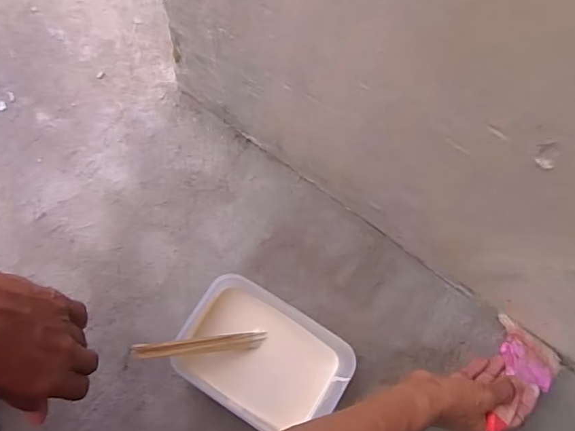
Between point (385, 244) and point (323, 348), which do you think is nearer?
point (323, 348)

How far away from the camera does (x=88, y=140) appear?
67.5 cm

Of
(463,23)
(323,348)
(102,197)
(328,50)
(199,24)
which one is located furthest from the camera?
(102,197)

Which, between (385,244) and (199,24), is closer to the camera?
(199,24)

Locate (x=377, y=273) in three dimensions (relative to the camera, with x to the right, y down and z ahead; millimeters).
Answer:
(123, 82, 639)

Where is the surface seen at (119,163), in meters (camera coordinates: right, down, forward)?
(-0.255, -0.079, 0.669)

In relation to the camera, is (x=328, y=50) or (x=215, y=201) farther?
(x=215, y=201)

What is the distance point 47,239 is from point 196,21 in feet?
1.22

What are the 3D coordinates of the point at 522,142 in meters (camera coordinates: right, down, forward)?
(0.170, -0.052, 0.354)

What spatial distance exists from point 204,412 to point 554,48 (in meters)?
0.52

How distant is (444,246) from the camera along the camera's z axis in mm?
569

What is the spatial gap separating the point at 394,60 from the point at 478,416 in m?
0.36

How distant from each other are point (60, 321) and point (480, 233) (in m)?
0.41

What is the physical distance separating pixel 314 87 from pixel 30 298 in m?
0.32

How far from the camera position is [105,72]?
2.327 ft

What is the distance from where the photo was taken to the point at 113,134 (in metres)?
0.68

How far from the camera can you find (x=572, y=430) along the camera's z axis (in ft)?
1.94

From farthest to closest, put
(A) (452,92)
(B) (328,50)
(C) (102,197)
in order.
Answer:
1. (C) (102,197)
2. (B) (328,50)
3. (A) (452,92)

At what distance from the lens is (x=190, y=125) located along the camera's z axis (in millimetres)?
690

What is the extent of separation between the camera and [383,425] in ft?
1.38

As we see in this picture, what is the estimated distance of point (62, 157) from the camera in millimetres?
666

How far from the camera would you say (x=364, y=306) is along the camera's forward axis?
0.62 metres

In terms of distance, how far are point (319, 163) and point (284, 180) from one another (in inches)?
3.36
